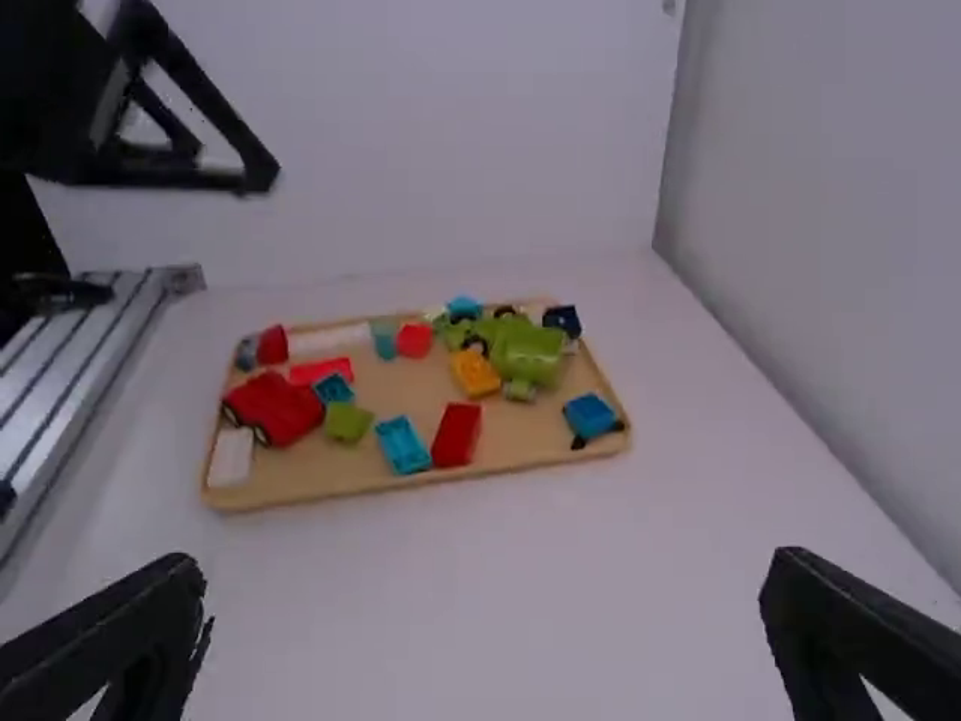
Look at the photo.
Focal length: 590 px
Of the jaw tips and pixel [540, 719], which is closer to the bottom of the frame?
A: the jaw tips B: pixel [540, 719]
B

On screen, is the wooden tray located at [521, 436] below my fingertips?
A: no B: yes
A

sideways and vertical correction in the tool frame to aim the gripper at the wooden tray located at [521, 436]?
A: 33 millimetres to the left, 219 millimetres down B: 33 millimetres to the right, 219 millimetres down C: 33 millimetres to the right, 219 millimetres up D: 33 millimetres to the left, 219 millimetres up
B

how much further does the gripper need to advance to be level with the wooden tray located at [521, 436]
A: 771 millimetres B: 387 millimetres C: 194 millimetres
B

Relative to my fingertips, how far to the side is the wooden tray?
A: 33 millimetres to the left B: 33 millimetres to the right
B

